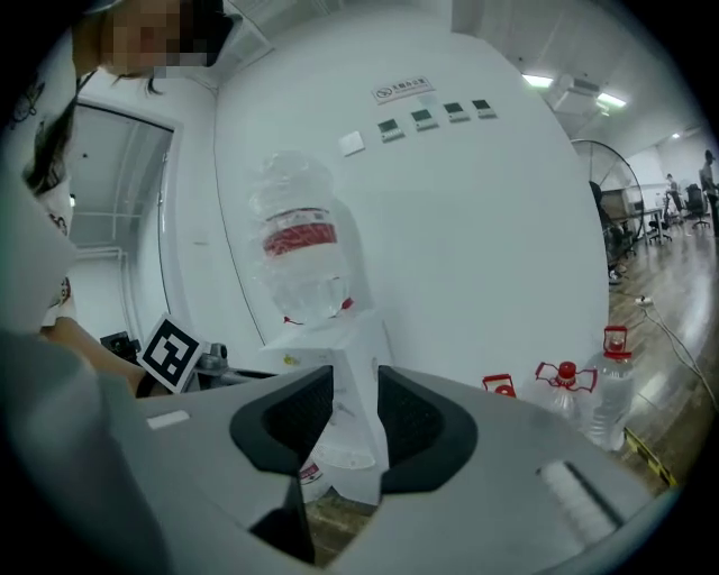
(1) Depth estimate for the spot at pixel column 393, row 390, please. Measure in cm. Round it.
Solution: about 9 centimeters
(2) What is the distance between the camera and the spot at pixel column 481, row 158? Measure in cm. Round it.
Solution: about 44 centimeters
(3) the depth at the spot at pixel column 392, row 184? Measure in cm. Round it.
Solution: about 54 centimeters
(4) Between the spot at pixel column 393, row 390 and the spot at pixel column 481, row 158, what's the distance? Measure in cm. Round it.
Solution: about 73 centimeters
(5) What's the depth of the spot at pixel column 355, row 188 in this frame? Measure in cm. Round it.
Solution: about 57 centimeters
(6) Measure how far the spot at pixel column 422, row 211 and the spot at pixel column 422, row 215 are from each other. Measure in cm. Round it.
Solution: about 1 centimeter
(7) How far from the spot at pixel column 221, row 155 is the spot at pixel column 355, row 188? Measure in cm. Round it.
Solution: about 100 centimeters
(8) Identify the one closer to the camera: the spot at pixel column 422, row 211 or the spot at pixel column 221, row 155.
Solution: the spot at pixel column 422, row 211
